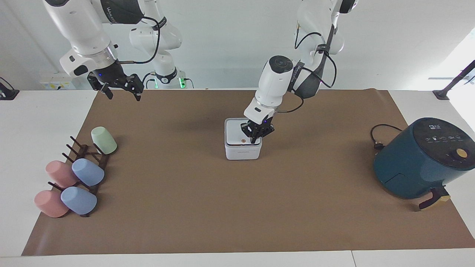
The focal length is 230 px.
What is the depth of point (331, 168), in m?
0.976
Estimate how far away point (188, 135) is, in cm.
106.7
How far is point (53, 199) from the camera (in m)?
0.769
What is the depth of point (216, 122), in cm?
111.8
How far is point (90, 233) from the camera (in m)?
0.811
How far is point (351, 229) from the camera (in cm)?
83.5
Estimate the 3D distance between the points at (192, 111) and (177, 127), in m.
0.117
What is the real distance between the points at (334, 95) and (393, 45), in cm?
99.9
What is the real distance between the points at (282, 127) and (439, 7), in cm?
148.3
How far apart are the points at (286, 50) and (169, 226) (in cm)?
150.6
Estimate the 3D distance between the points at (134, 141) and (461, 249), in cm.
134.6
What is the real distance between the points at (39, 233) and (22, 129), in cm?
54.4
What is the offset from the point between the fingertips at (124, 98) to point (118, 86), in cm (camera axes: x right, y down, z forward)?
1.9, -2.2, -7.8
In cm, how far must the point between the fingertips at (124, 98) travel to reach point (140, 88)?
8.7
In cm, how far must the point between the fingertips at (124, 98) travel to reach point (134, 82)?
11.7
